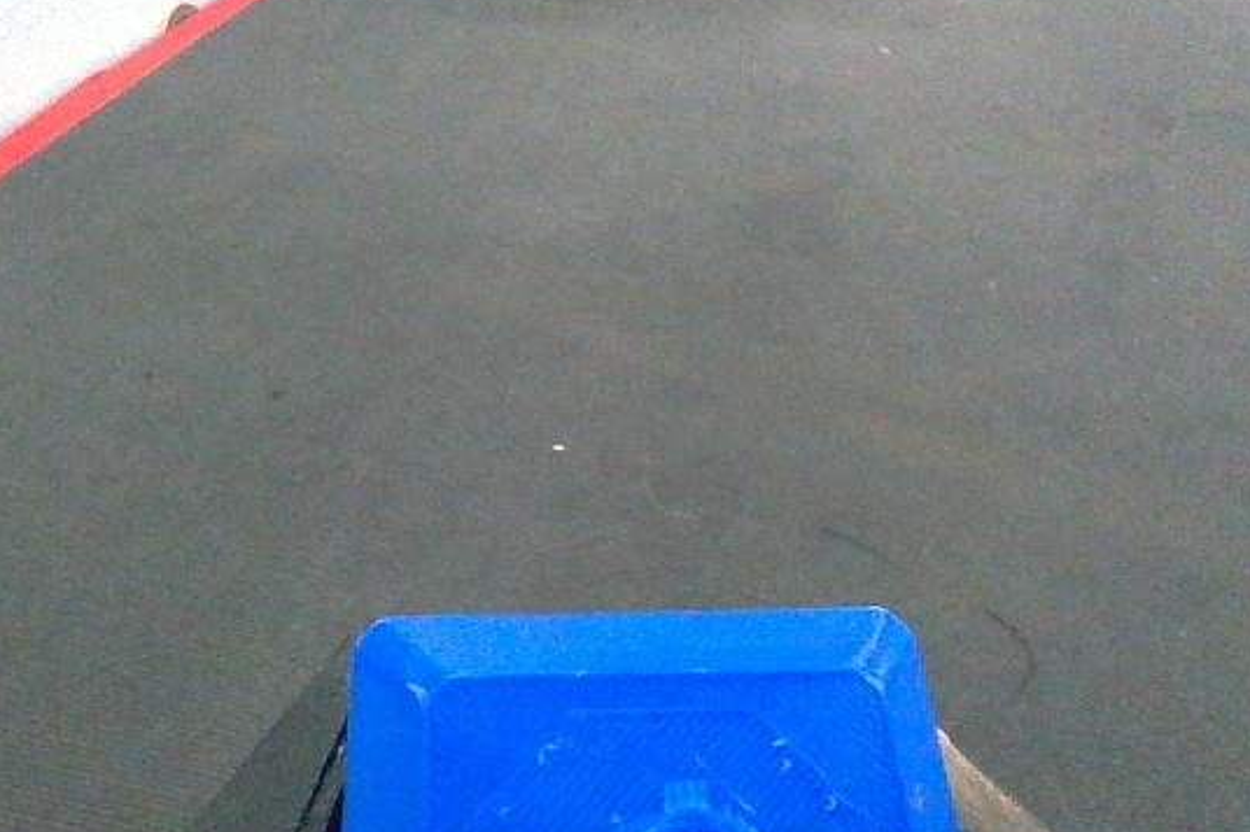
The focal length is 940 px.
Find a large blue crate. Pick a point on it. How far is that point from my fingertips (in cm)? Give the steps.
Where the fingertips would meet: at (617, 651), depth ≈ 10.0 cm
Large blue crate: at (710, 791), depth ≈ 6.6 cm
Forward = object depth - fingertip depth = 6.6 - 10.0 = -3.4 cm
Right of the fingertips ≈ 0.4 cm
Down from the fingertips ≈ 0.2 cm
Distance = √(forward² + right² + down²) = √((-3.4)² + 0.4² + 0.2²) = 3.4 cm
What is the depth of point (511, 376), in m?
0.477
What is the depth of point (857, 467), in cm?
42.9
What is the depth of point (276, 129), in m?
0.707
